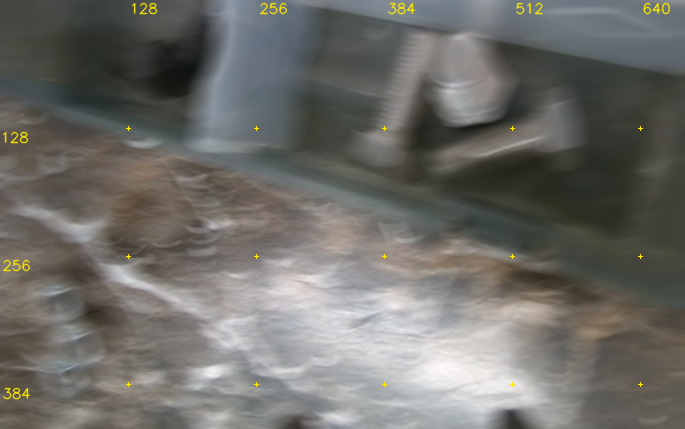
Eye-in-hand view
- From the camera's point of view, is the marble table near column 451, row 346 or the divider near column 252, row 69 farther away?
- Farther: the marble table
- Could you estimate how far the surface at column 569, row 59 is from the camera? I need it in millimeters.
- Around 133 mm.
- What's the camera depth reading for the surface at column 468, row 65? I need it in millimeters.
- About 101 mm from the camera.
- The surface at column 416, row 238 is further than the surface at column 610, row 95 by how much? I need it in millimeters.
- by 36 mm
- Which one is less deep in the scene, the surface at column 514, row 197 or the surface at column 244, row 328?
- That's the surface at column 514, row 197.
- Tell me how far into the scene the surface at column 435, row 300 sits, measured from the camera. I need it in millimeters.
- It's about 164 mm away.
